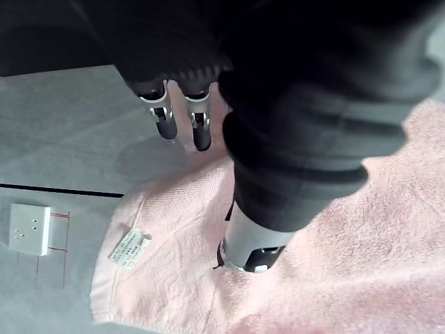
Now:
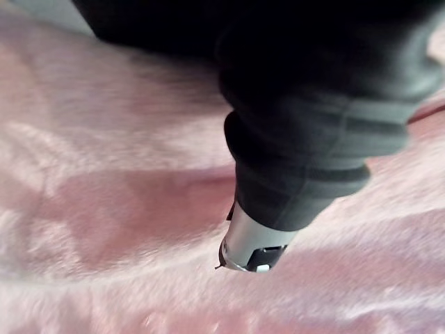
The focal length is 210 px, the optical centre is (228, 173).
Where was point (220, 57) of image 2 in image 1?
on the gripper
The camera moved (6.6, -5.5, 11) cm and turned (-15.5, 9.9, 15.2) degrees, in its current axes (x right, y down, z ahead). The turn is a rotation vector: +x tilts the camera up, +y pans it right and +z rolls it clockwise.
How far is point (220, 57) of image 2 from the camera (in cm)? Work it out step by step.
Same point in image 1: it moves with the camera, so can't triangulate
Depth by eye ≈ 6.8 cm
